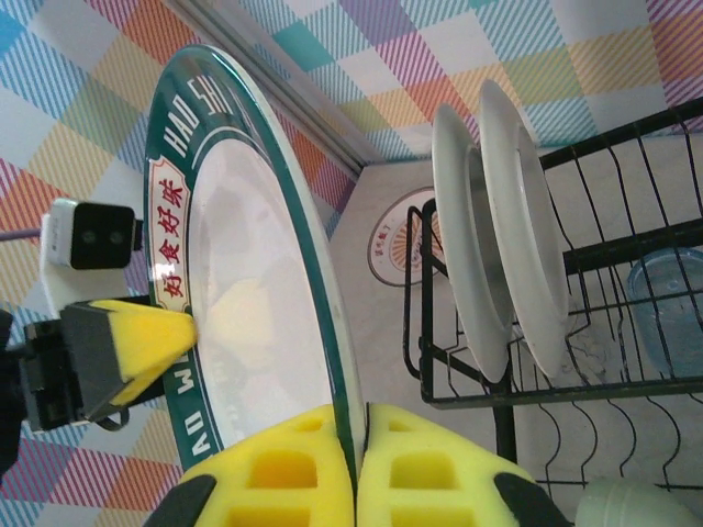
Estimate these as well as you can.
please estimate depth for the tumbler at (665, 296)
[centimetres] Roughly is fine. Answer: Approximately 31 centimetres.
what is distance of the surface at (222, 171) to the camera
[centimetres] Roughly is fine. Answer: 17 centimetres, roughly.
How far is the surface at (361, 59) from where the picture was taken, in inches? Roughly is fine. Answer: It's about 28 inches away.
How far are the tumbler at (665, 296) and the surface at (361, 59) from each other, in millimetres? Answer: Close to 569 millimetres.
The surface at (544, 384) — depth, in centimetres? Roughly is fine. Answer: About 51 centimetres.
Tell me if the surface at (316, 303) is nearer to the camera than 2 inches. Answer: No
